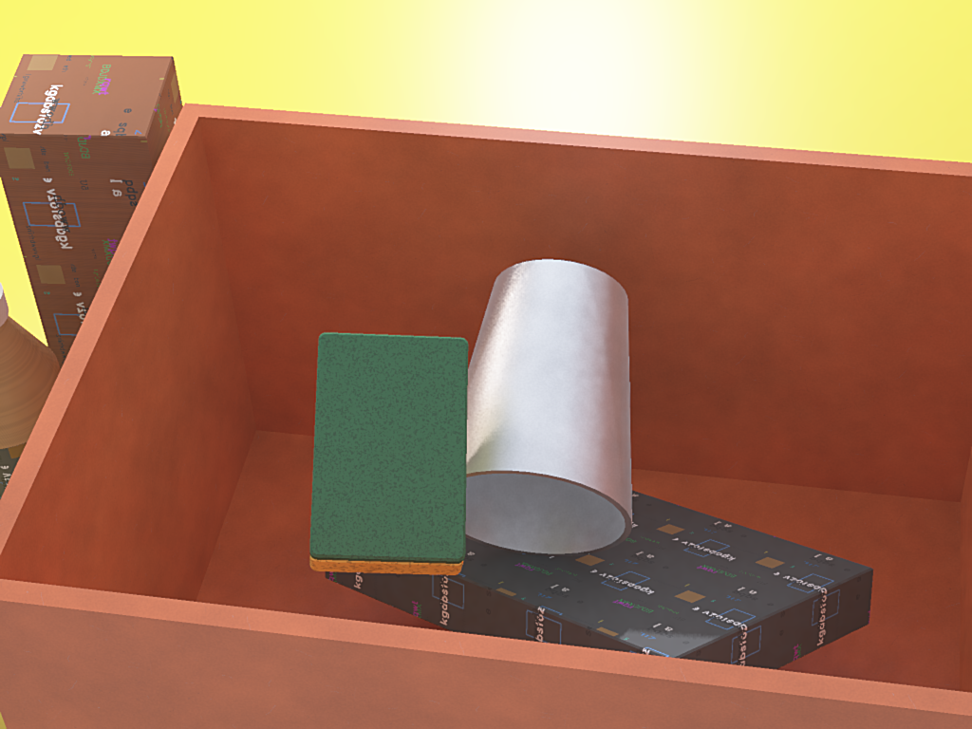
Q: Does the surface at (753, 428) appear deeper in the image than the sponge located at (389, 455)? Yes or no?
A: yes
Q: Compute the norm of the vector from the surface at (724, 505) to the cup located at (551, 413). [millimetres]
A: 227 millimeters
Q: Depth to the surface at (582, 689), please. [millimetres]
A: 686 millimeters
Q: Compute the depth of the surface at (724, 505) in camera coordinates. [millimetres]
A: 1013 millimeters
